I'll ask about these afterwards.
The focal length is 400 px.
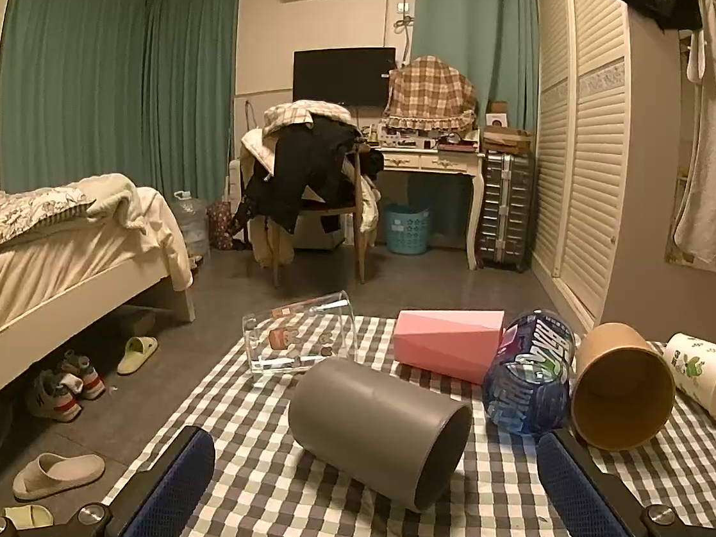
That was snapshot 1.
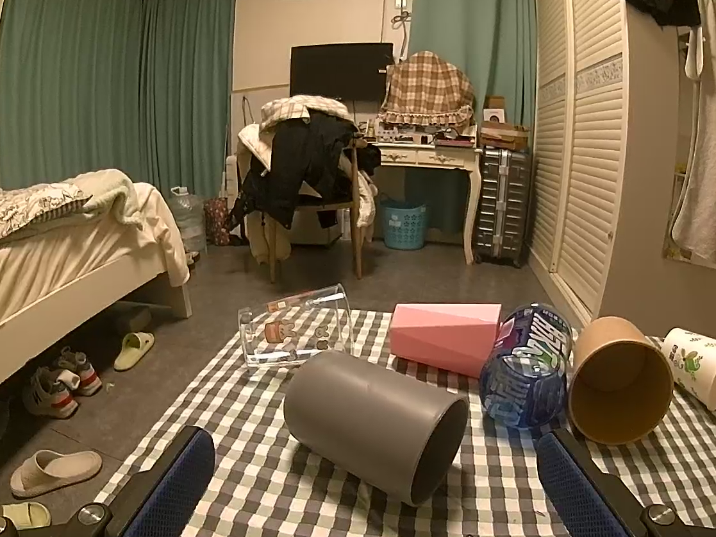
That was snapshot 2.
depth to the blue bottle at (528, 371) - 25.9 centimetres.
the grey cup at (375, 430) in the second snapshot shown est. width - 6.5 centimetres.
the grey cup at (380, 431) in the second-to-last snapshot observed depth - 20.6 centimetres.
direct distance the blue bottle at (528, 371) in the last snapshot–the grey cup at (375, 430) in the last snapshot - 12.2 centimetres.
